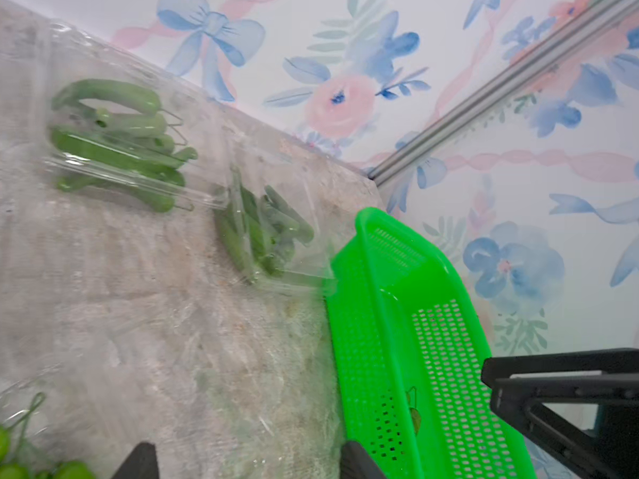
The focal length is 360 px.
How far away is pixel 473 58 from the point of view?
68.2 centimetres

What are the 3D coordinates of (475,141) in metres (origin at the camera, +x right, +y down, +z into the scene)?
(0.290, -0.177, 0.777)

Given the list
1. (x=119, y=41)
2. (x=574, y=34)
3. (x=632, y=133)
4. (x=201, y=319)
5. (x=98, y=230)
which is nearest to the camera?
(x=98, y=230)

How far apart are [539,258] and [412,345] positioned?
0.264m

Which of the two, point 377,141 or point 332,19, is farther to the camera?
point 377,141

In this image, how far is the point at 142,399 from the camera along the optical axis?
9.64 inches

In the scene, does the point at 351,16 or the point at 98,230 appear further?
the point at 351,16

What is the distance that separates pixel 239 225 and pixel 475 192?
0.544 metres

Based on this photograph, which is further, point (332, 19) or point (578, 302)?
point (578, 302)

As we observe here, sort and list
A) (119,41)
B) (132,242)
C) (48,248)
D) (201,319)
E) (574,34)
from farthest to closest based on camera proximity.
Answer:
(574,34) > (119,41) > (201,319) > (132,242) > (48,248)

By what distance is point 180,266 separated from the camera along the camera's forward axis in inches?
12.82

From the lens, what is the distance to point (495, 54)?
2.273 ft

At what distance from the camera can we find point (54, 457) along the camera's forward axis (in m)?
0.189

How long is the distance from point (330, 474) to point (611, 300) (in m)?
0.507

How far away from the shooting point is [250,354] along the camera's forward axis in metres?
0.344

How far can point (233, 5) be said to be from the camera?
0.434 m

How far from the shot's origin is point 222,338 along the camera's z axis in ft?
1.072

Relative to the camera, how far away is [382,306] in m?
0.386

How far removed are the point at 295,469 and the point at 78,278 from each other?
249 millimetres

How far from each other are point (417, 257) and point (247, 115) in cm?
33.5

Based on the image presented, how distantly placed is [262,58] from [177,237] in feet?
0.992

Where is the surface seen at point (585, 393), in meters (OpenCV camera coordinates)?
(0.118, 0.066, 0.188)

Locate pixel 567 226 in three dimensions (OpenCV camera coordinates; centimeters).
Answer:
(38.8, -1.8, 66.9)
